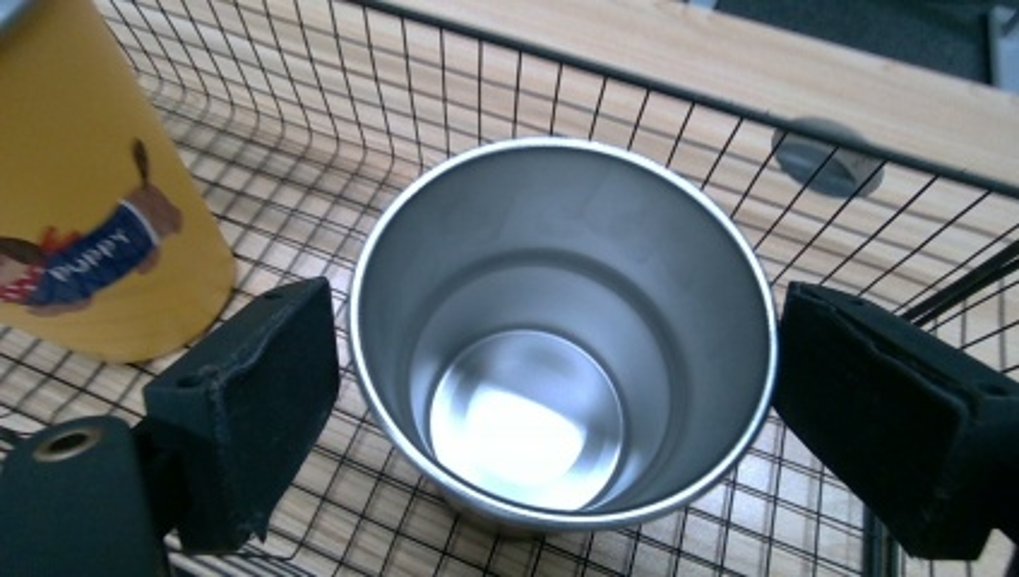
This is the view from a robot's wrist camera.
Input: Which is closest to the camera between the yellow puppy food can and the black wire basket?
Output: Measured from the camera, the closer of the yellow puppy food can and the black wire basket is the yellow puppy food can.
